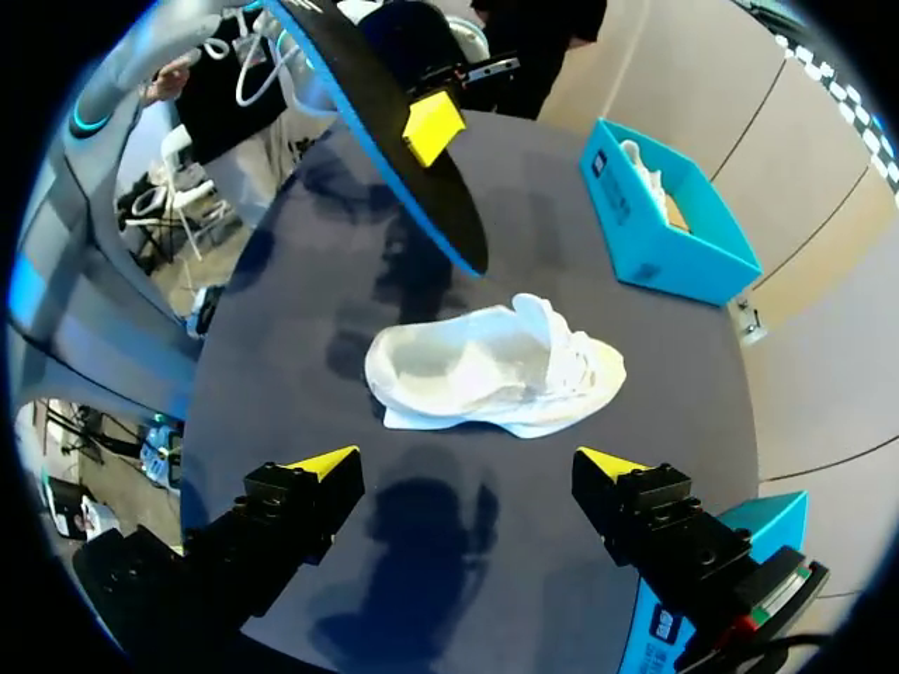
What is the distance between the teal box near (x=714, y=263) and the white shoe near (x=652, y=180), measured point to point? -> About 214 mm.
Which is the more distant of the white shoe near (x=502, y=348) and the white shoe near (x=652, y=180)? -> The white shoe near (x=652, y=180).
